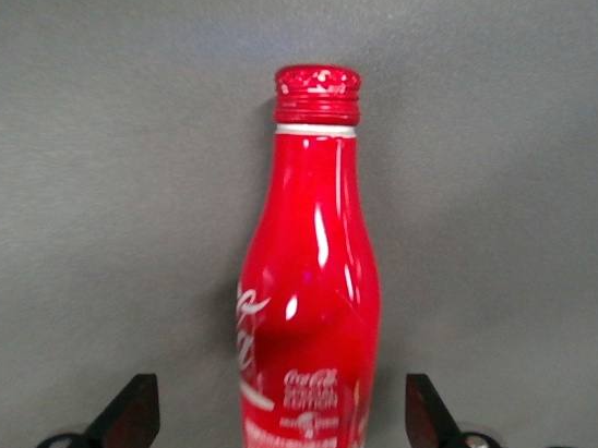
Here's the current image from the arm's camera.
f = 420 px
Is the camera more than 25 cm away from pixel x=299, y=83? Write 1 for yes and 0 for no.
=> 0
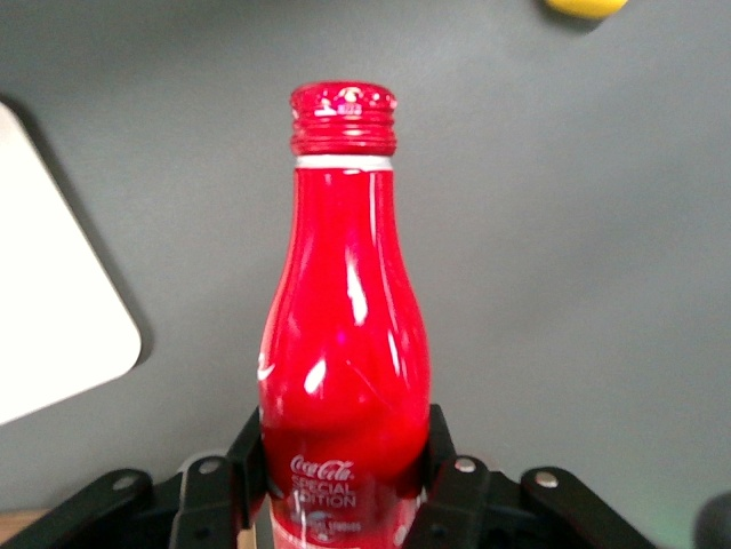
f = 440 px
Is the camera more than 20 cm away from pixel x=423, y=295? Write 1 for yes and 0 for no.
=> 1
